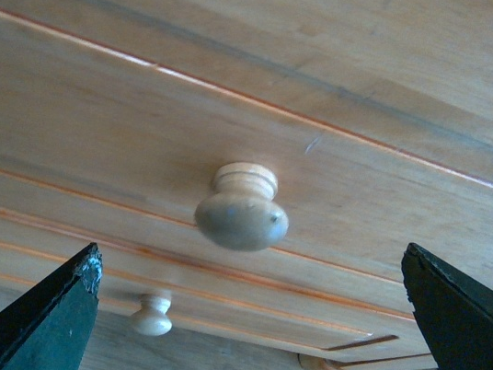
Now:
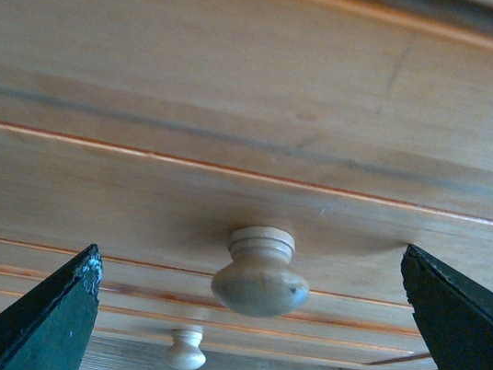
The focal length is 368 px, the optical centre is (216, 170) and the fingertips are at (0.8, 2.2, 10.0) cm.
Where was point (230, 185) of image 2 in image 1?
[225, 109]
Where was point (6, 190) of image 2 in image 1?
[2, 100]
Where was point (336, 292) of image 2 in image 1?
[308, 253]
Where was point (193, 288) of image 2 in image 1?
[170, 241]
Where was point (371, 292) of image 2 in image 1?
[341, 254]
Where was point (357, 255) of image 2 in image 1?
[334, 206]
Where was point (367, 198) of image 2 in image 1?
[351, 135]
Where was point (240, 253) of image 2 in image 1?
[225, 186]
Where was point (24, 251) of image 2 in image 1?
[4, 183]
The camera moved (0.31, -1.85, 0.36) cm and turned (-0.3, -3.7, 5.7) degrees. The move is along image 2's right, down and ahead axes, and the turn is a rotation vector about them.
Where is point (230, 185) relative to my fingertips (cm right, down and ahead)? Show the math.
Match in image 1: (225, 109)
Lens distortion: small
Corrected for the turn = (225, 109) rotated by (0.3, 3.7, -5.7) degrees = (243, 105)
Shift in y = 105 - 185 = -80 px
Pixels from centre = 105 - 170 = -65 px
Depth = (focal length * move down - pixels from centre * move ahead) / shift = (368 * (-1.85) - (-65) * 0.36) / (-80) = (-680.8 - (-23.4)) / (-80) = -657.4 / (-80) = 8.2 cm
Right of the camera = (x - centre x) * depth / focal length = (230 - 216) * 8.2 / 368 = 0.3 cm
Down from the camera = (y - centre y) * depth / focal length = (185 - 170) * 8.2 / 368 = 0.3 cm
From the fingertips = (right, down, depth) - fingertips = (0.3, 0.3, 8.2) - (0.8, 2.2, 10.0) = (-0.5, -1.9, -1.8) cm
If I closed now, would that point be between the fingertips? no
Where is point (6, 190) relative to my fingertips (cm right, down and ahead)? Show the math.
Match in image 1: (2, 100)
Lens distortion: small
Corrected for the turn = (2, 100) rotated by (0.3, 3.7, -5.7) degrees = (27, 120)
Shift in y = 120 - 190 = -70 px
Pixels from centre = 120 - 170 = -50 px
Depth = (focal length * move down - pixels from centre * move ahead) / shift = (368 * (-1.85) - (-50) * 0.36) / (-70) = (-680.8 - (-18)) / (-70) = -662.8 / (-70) = 9.5 cm
Right of the camera = (x - centre x) * depth / focal length = (6 - 216) * 9.5 / 368 = -5.4 cm
Down from the camera = (y - centre y) * depth / focal length = (190 - 170) * 9.5 / 368 = 0.5 cm
From the fingertips = (right, down, depth) - fingertips = (-5.4, 0.5, 9.5) - (0.8, 2.2, 10.0) = (-6.2, -1.7, -0.5) cm
If I closed now, would that point be between the fingertips? no
